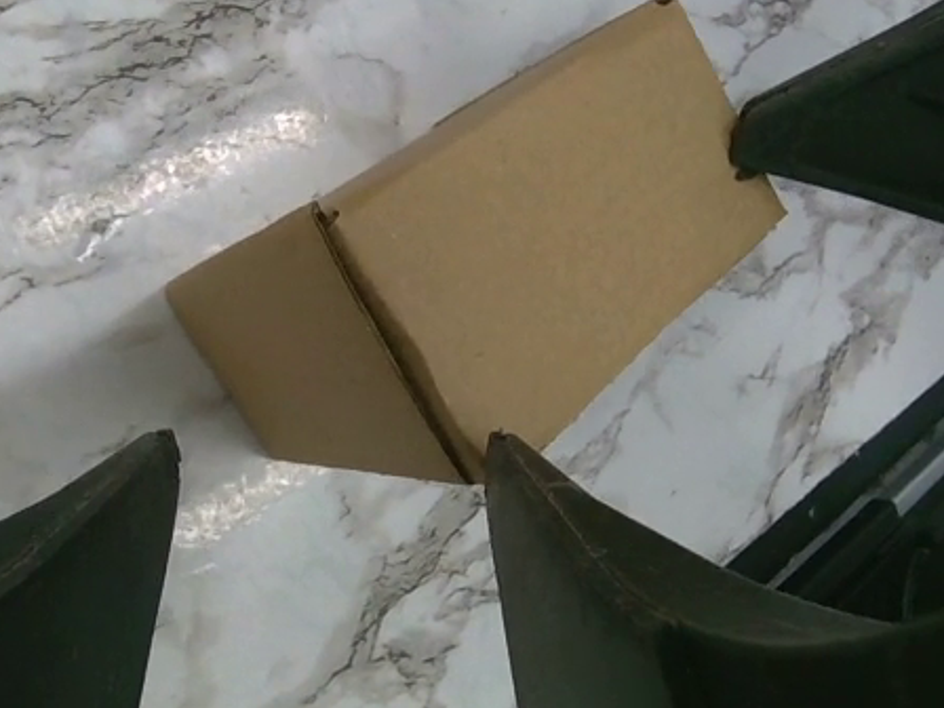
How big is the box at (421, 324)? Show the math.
True size ≈ 14.2 cm
Opposite edges: (251, 426), (725, 143)
Size in pixels = √((725 - 251)² + (426 - 143)²) = 552 px
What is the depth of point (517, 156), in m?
0.163
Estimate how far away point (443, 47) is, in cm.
28.2
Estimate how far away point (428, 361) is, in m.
0.150
